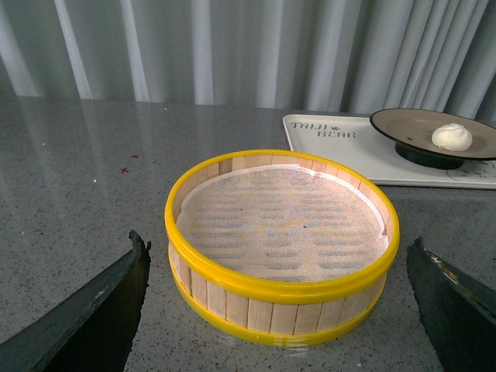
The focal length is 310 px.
Give the horizontal offset in the image from the fingertips to the basket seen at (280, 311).
1.4 cm to the right, more or less.

End effector frame, image vertical: up or down toward the basket?
The answer is down.

Forward gap along the approach axis between gripper tips and the basket?
Looks like 6.8 cm.

